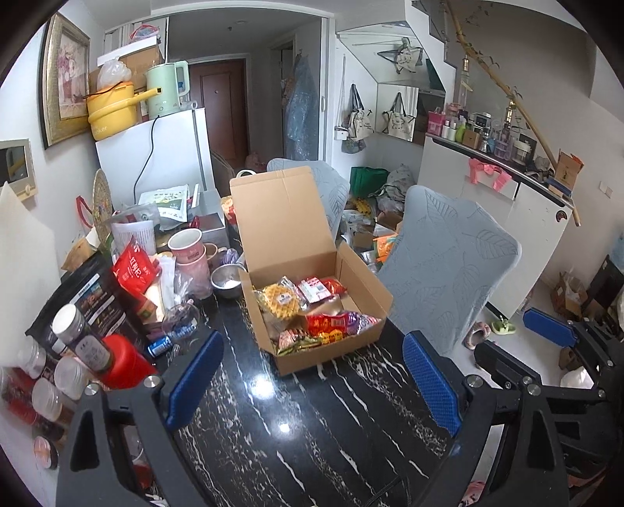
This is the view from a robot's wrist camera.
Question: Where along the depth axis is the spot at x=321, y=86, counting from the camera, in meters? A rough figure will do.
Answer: 1.56 meters

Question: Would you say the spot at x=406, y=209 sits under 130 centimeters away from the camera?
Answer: Yes

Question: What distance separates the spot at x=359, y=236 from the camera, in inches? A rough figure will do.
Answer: 69 inches

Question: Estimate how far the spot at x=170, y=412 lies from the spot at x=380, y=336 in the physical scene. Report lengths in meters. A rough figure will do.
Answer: 0.49 meters

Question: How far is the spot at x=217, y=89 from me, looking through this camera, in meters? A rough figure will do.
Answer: 2.72 meters

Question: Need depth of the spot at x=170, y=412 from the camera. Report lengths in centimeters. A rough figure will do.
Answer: 6 centimeters

